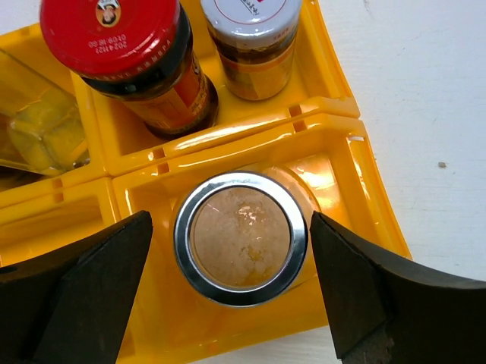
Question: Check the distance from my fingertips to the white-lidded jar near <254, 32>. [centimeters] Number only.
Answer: 10.9

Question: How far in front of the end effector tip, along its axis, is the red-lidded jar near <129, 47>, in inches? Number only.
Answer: 1.9

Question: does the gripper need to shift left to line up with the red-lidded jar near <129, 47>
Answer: yes

